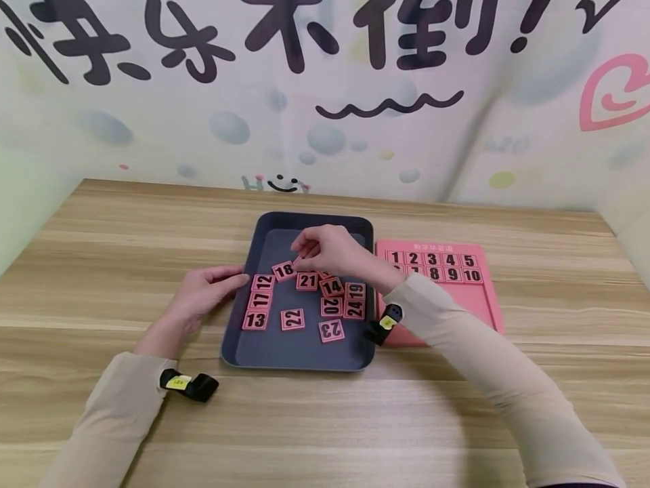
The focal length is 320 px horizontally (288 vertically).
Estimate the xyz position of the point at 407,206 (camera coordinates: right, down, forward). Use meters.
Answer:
(0.160, -0.080, 0.613)

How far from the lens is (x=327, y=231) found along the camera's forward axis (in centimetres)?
39.5

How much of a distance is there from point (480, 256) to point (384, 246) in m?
0.165

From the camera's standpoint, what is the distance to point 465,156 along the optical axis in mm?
527

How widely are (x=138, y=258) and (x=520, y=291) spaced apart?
605mm

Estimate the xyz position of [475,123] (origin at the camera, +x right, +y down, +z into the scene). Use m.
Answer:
(0.228, -0.202, 0.468)

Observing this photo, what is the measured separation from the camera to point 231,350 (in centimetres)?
43.7

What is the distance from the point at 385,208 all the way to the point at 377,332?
30.5cm

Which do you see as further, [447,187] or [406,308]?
[447,187]

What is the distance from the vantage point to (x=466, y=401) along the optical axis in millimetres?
396

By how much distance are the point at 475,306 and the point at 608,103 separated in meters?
0.380

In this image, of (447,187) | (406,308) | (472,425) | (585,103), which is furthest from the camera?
(447,187)

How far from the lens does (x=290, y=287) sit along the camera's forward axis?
1.606 ft

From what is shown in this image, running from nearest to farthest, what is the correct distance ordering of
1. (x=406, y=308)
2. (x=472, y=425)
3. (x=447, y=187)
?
1. (x=406, y=308)
2. (x=472, y=425)
3. (x=447, y=187)

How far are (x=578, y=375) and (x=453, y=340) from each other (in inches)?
9.56

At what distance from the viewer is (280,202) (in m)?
0.620

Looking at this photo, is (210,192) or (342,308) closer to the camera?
(342,308)

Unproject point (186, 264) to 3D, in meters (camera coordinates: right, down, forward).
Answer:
(-0.211, 0.034, 0.526)

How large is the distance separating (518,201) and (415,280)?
41.6 cm

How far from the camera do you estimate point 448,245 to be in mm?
540

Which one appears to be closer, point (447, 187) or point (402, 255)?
point (402, 255)

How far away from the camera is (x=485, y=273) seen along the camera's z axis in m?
0.501

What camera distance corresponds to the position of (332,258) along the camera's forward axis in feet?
1.248
